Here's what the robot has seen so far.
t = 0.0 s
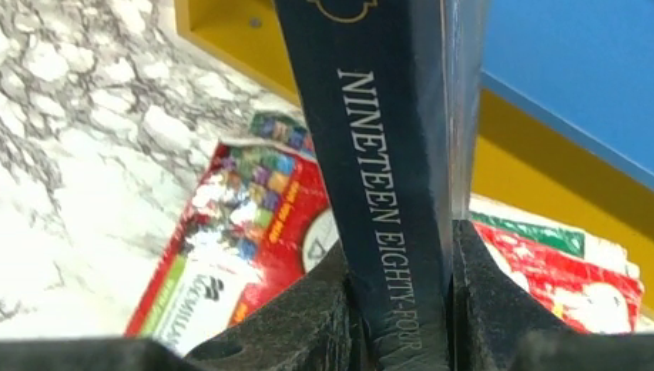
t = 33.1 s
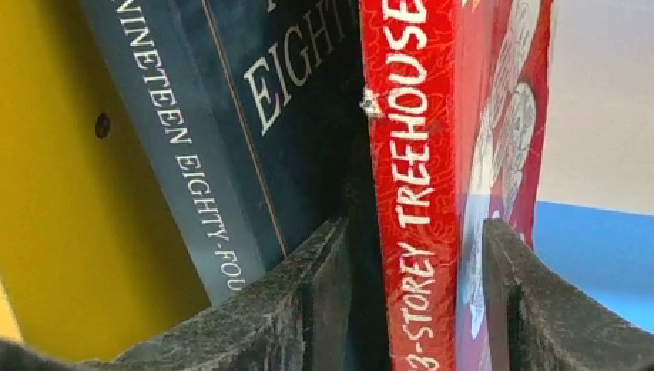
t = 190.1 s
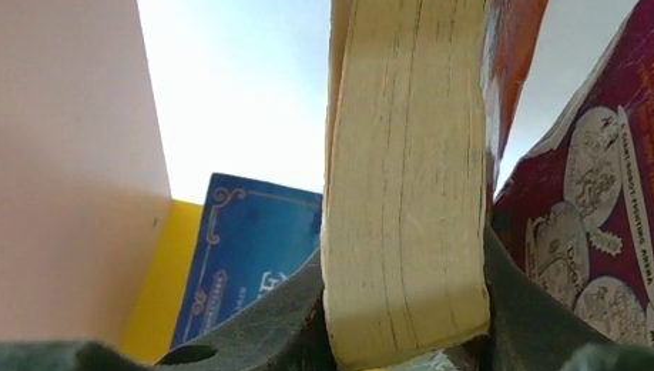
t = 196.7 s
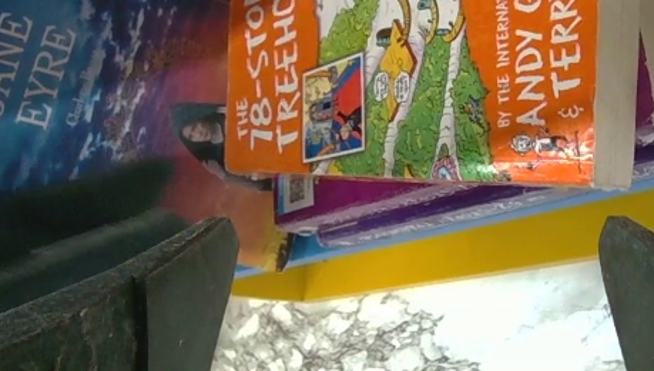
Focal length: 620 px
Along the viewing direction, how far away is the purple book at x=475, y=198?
~24.7 centimetres.
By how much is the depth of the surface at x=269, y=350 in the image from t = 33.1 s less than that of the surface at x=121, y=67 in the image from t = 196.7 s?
25.8 centimetres.
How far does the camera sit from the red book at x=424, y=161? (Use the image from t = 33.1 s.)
~10.8 centimetres.
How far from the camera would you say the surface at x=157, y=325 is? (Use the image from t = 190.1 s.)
~47.9 centimetres.
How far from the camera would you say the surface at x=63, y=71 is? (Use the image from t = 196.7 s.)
~33.2 centimetres.
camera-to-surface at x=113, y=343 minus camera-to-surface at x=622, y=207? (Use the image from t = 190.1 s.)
~28.5 centimetres.
